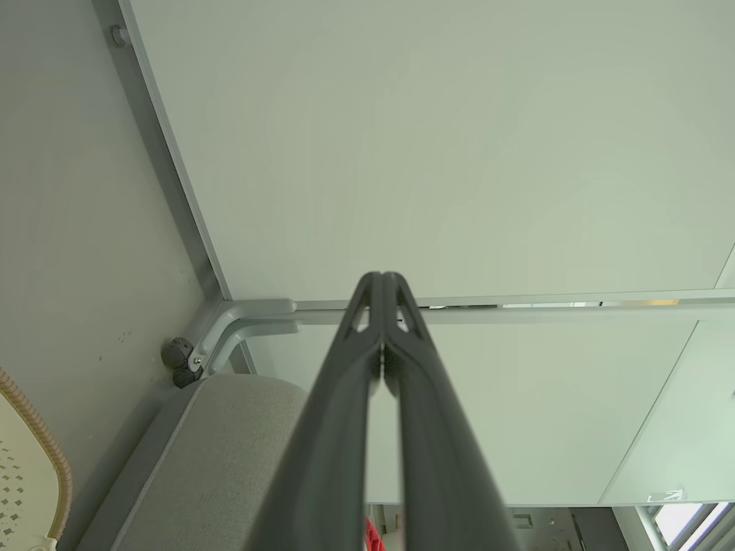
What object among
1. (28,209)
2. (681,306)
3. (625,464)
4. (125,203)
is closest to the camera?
(28,209)

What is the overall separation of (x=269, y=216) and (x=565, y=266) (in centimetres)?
65.8

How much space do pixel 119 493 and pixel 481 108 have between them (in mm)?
863

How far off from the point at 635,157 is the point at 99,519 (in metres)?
1.07

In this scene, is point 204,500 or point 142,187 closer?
point 204,500

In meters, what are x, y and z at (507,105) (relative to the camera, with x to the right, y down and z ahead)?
(0.246, -0.298, 0.642)

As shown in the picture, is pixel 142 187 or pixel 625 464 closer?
pixel 142 187

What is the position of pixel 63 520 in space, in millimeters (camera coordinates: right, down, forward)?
(-317, 256, 383)

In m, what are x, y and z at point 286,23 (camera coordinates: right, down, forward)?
(-0.131, -0.410, 0.593)

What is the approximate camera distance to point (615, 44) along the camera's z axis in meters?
0.57

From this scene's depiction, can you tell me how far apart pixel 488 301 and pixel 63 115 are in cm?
88.8

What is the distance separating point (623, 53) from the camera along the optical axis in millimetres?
580

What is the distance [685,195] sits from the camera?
27.88 inches

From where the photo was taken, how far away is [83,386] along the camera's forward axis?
0.59 m

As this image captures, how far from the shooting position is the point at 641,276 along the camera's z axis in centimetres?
82.7

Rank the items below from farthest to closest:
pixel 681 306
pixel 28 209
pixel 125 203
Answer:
1. pixel 681 306
2. pixel 125 203
3. pixel 28 209

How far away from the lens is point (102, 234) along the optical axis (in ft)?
2.10

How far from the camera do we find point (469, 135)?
2.220 feet

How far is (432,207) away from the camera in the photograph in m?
0.77

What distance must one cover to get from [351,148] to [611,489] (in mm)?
1524

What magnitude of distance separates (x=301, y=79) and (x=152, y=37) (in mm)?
260

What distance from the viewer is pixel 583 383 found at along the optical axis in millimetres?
1036

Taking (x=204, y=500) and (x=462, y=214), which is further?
(x=462, y=214)
